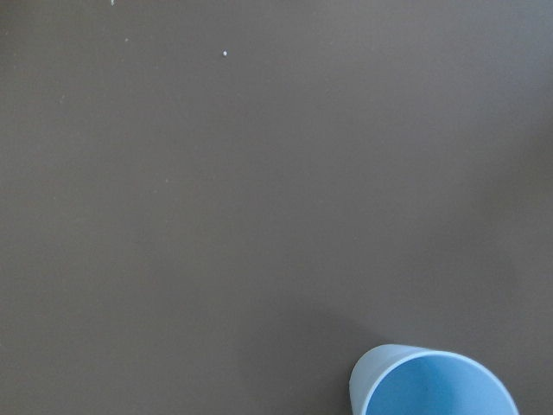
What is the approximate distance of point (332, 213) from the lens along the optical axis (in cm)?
29.1

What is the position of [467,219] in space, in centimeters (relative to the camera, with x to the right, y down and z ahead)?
(13.8, 0.7, 29.0)

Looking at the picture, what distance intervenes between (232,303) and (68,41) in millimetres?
240

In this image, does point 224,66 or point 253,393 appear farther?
point 224,66

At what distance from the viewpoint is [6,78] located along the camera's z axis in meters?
0.31

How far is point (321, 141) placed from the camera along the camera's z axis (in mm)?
299

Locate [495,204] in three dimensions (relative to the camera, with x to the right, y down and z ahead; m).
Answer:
(0.158, -0.004, 0.291)

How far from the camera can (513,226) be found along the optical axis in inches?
11.36

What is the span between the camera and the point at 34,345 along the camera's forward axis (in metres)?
0.28

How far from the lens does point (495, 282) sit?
0.28 metres

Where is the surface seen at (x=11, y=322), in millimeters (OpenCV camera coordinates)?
(-185, 78, 279)

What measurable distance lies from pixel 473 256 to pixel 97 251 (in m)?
0.27

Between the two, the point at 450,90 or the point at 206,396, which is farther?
the point at 450,90

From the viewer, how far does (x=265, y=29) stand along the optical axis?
31.4 cm

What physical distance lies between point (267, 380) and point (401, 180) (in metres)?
0.17

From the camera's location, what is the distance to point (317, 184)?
0.965 ft

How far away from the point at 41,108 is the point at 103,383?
20.7 centimetres

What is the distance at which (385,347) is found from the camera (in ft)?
0.86

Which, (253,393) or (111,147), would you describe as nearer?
(253,393)

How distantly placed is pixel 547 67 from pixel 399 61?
11.4 centimetres

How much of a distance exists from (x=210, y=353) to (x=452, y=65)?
27.8 centimetres
